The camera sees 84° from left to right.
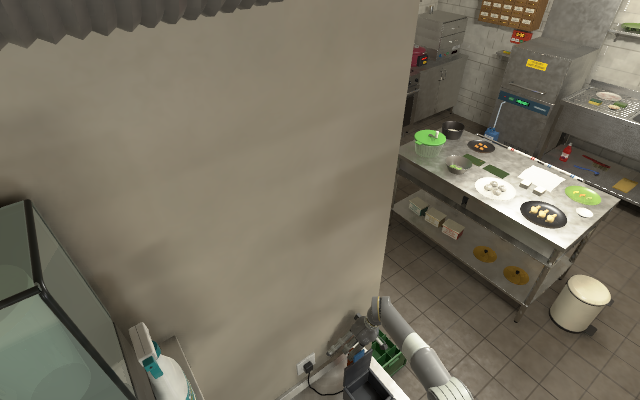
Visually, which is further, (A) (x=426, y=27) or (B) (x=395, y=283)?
(A) (x=426, y=27)

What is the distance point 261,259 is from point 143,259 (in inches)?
11.64

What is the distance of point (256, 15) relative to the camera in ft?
1.954

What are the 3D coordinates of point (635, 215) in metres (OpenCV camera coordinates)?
(3.124, 0.153, 3.509)

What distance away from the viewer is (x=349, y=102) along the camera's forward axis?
825 millimetres

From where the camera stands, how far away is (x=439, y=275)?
2.984 m

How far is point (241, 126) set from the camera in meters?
0.686

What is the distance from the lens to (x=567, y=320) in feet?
8.255

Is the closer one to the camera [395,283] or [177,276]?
[177,276]

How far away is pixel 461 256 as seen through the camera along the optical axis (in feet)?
9.340

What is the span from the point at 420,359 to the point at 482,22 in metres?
4.715

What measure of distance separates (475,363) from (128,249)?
2.455 meters

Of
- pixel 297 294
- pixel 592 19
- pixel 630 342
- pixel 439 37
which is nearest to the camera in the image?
pixel 297 294

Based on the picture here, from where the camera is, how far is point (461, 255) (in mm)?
2855

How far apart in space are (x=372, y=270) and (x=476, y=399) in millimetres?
1545

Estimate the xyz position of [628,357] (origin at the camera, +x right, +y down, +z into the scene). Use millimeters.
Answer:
(2102, 1073, 2414)

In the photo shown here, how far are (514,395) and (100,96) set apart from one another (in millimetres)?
2701

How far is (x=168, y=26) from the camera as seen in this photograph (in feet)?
1.727

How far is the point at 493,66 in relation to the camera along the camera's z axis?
456.5cm

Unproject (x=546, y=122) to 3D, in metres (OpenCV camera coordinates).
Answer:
(2.375, -0.813, 3.717)

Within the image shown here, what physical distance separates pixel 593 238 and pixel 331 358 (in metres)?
3.059

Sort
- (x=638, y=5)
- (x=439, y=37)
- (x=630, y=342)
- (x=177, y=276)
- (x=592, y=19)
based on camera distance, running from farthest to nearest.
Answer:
(x=439, y=37)
(x=592, y=19)
(x=638, y=5)
(x=630, y=342)
(x=177, y=276)

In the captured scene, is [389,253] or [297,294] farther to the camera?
[389,253]
